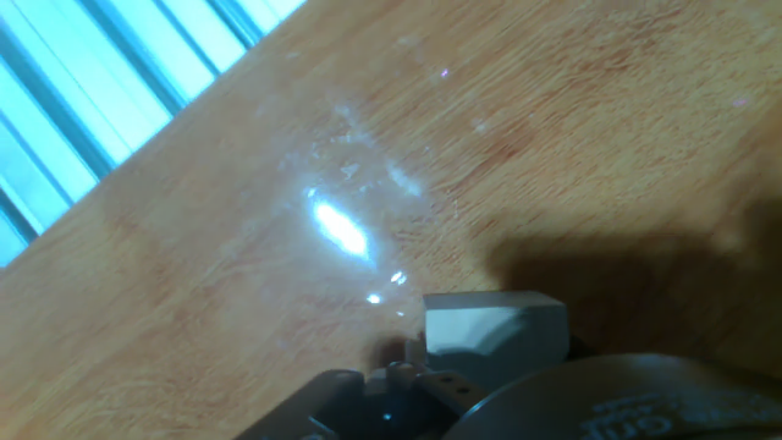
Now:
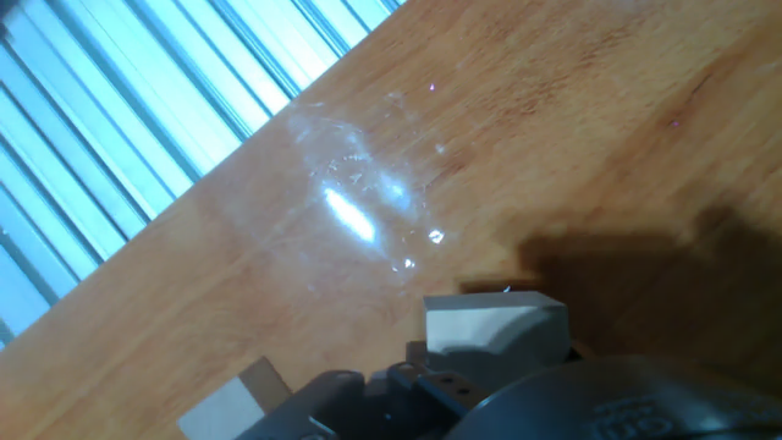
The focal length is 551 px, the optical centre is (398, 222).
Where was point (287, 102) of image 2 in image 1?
[242, 52]
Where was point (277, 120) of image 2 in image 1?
[227, 80]
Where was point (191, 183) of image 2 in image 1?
[96, 181]
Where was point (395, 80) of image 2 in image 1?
[409, 19]
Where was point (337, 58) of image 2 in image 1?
out of view
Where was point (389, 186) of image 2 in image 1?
[400, 184]
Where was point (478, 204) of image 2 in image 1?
[540, 211]
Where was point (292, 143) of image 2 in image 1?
[250, 118]
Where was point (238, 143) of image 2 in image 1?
[168, 118]
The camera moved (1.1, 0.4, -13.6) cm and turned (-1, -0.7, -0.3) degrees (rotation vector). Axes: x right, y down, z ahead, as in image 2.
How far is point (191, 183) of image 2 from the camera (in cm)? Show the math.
Match in image 1: (96, 181)
Lens distortion: small
With the camera's turn undone = (96, 181) rotated by (1, 0.7, 0.3) degrees = (105, 170)
Shift in x = 105 - 191 = -86 px
Pixels from centre = 105 - 398 = -293 px
Depth = (focal length * move right - pixels from centre * move ahead) / shift = (551 * 1.1 - (-293) * (-13.6)) / (-86) = (606.1 - 3984.8) / (-86) = -3378.7 / (-86) = 39.3 cm
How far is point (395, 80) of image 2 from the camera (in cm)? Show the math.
Match in image 1: (409, 19)
Lens distortion: small
With the camera's turn undone = (409, 19) rotated by (1, 0.7, 0.3) degrees = (417, 8)
Shift in y = 8 - 80 = -72 px
Pixels from centre = 8 - 222 = -214 px
Depth = (focal length * move down - pixels from centre * move ahead) / shift = (551 * 0.4 - (-214) * (-13.6)) / (-72) = (220.4 - 2910.4) / (-72) = -2690 / (-72) = 37.4 cm
